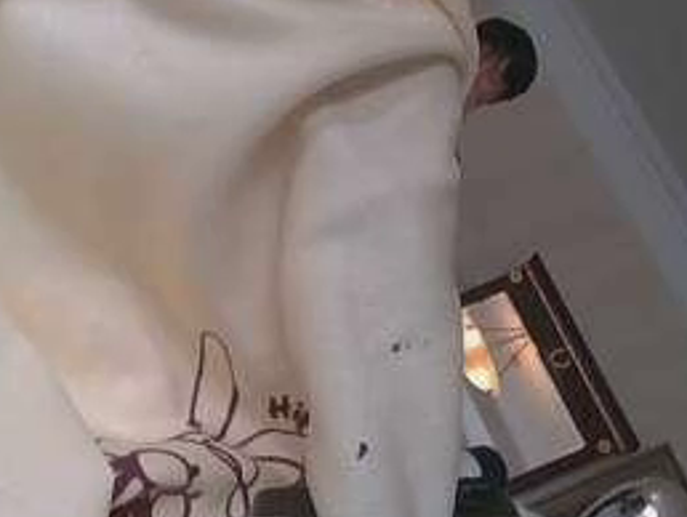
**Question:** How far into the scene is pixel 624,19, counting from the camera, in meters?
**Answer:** 3.720 meters

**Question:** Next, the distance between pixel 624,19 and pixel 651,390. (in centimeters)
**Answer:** 130.5 centimeters

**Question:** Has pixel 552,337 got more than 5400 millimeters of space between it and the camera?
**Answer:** no

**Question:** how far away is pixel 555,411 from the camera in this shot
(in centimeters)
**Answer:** 349.2 centimeters

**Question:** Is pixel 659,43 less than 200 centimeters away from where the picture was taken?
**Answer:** no

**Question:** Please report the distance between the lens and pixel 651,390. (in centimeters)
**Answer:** 355.7 centimeters

